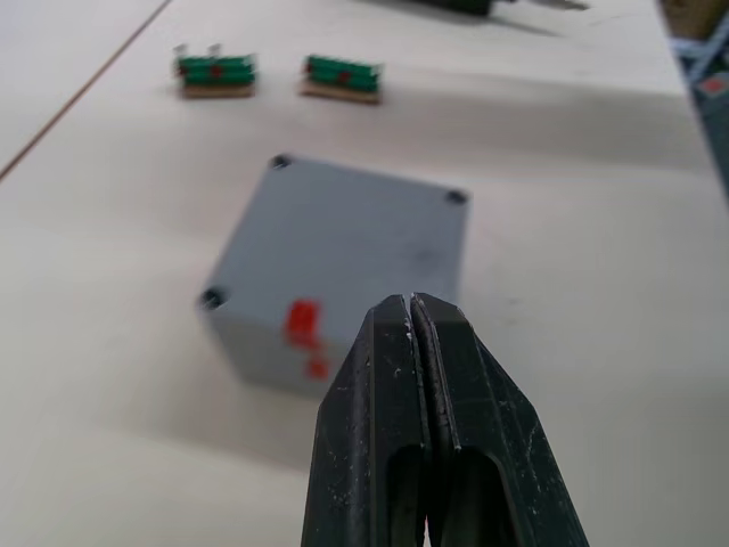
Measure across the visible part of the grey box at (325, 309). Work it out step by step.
Physical span ≈ 8.3 cm
Opposite edges: (309, 394), (354, 170)
Span in the image = √((354 - 309)² + (394 - 170)²) = 228 px
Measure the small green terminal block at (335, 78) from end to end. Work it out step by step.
Physical span ≈ 4.8 cm
Opposite edges: (304, 74), (379, 84)
Span in the image = √((379 - 304)² + (84 - 74)²) = 76 px
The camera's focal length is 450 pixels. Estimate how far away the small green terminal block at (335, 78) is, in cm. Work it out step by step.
Depth = focal length · physical span / span in the image = 450 · 4.8 / 76 = 28.4 cm
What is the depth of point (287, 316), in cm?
12.9
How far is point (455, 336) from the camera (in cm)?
7.3
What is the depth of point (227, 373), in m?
0.171
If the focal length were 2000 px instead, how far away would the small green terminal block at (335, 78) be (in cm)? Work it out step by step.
Depth = focal length · physical span / span in the image = 2000 · 4.8 / 76 = 126.3 cm
